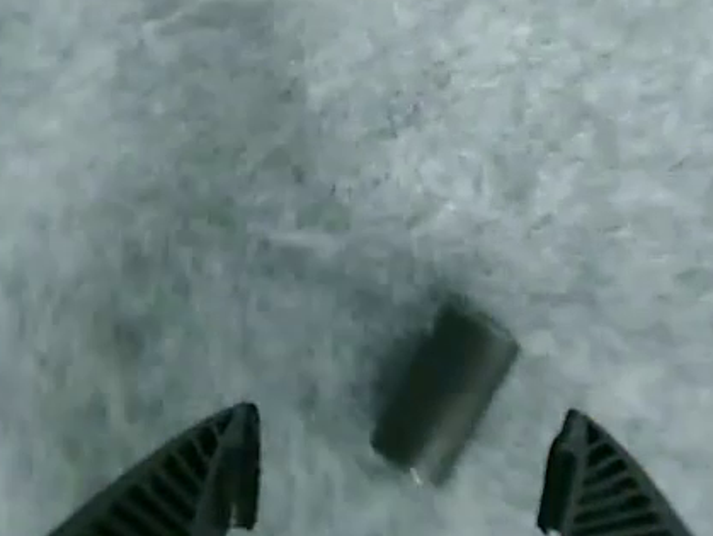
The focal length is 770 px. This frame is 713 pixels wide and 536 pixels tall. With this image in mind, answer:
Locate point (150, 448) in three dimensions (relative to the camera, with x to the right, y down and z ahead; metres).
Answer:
(-0.048, 0.042, 0.175)

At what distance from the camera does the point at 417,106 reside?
0.595 ft

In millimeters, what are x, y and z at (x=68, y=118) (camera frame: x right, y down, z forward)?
(-76, -40, 202)

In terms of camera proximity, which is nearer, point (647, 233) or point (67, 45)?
point (647, 233)

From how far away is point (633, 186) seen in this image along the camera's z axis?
0.547ft

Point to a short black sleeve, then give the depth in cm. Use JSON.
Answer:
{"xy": [441, 387], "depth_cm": 15.4}

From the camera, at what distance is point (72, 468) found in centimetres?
17.8

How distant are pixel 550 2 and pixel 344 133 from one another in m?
0.056

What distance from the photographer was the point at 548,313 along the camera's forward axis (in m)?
0.164

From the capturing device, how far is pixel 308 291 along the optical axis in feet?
0.577

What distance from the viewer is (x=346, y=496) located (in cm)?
16.4

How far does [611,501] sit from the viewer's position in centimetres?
10.4

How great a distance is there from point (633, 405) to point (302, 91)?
0.341 ft

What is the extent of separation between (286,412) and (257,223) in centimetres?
4.5

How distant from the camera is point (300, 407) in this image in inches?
6.70

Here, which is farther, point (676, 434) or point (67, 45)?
point (67, 45)

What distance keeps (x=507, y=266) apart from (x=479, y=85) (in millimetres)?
43

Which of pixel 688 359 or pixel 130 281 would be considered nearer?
pixel 688 359
